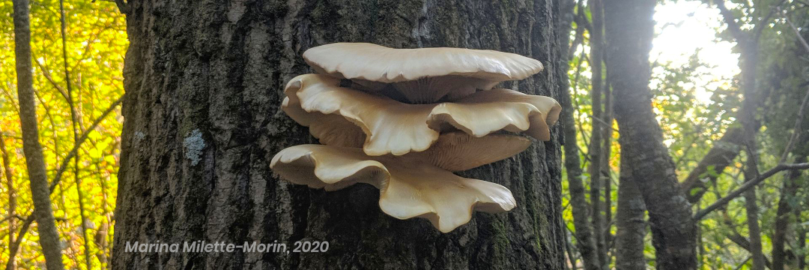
1. What's the distance to the branch at [81, 142] from the camera position? I need it in centimeters.
Estimated at 176 centimetres.
2. need distance the branch at [81, 142] to the mushroom cluster at [413, 126]
I need it in centimeters.
Looks like 169 centimetres.
